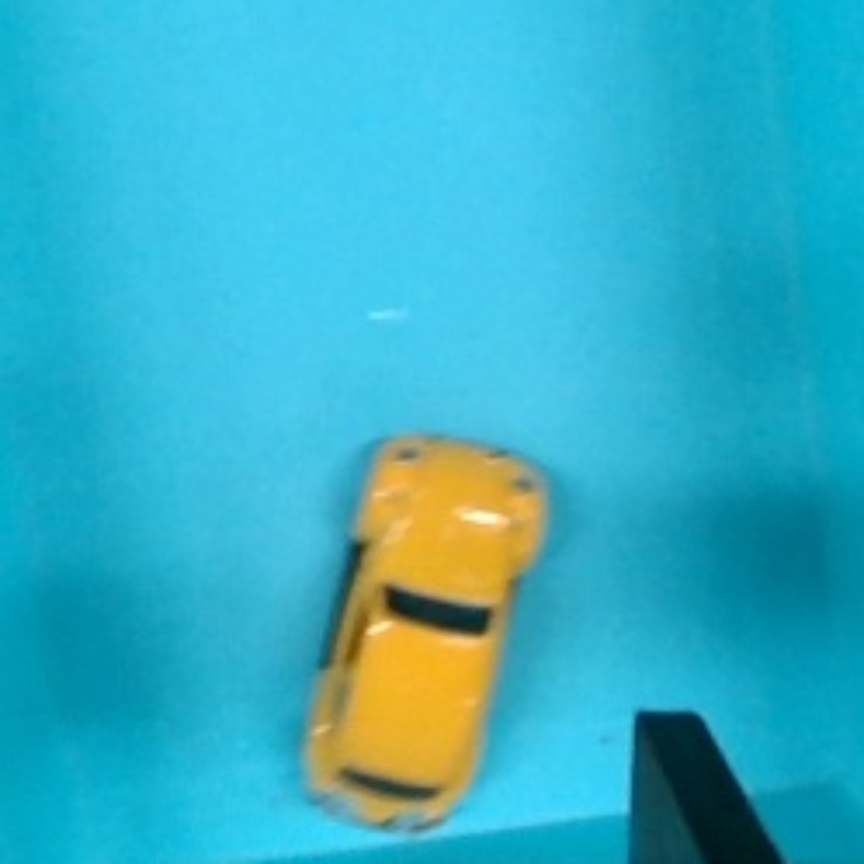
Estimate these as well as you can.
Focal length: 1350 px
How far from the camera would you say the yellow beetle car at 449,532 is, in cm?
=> I'd estimate 34.7 cm.
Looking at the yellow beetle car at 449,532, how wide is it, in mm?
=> Around 42 mm, I'd say.
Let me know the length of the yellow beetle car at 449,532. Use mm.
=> I make the yellow beetle car at 449,532 about 106 mm.
